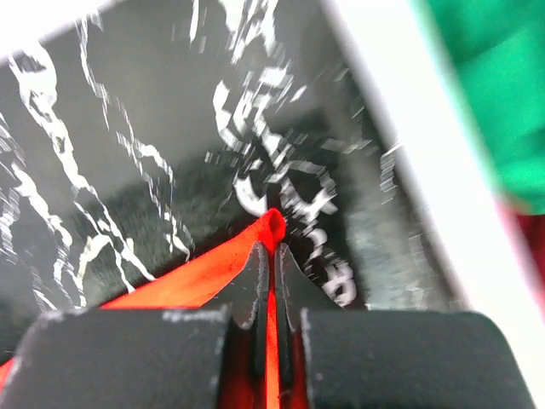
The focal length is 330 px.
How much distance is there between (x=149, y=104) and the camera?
19.8 cm

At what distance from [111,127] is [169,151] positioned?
4.0 cm

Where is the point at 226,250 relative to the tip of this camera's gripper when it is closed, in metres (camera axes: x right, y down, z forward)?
(-0.028, 0.006, 0.051)

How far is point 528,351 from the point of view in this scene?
0.635 feet

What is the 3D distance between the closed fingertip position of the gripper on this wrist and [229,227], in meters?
0.061

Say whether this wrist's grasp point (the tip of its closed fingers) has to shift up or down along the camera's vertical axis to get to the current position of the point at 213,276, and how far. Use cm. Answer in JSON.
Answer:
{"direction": "down", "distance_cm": 2.2}

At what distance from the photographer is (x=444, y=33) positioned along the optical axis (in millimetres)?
174

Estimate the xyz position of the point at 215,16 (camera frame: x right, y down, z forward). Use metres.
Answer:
(-0.034, -0.108, 0.186)

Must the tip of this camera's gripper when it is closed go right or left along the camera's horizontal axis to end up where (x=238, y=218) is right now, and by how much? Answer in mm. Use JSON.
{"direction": "left", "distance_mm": 21}

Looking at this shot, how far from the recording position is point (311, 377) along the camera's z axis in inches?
1.20

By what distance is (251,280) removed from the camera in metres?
0.100

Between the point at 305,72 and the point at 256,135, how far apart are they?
1.74 inches

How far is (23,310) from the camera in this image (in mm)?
230

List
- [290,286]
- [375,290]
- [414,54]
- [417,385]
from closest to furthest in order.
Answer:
[417,385] → [290,286] → [414,54] → [375,290]

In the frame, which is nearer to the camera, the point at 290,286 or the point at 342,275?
the point at 290,286

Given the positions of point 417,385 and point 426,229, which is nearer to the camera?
point 417,385

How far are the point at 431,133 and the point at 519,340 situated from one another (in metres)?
0.133

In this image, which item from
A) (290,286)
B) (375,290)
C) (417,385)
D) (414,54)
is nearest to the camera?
(417,385)

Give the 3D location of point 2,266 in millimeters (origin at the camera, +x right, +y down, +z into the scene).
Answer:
(-189, 40, 227)

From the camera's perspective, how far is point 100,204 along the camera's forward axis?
8.34 inches

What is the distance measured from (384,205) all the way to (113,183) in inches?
6.52

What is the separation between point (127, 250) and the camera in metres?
0.215

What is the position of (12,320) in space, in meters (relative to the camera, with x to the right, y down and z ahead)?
(-0.186, 0.079, 0.232)

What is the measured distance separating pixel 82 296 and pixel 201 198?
10.9 cm

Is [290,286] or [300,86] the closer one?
[290,286]

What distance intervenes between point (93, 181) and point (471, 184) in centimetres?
22.6

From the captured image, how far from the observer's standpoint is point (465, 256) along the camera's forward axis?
191mm
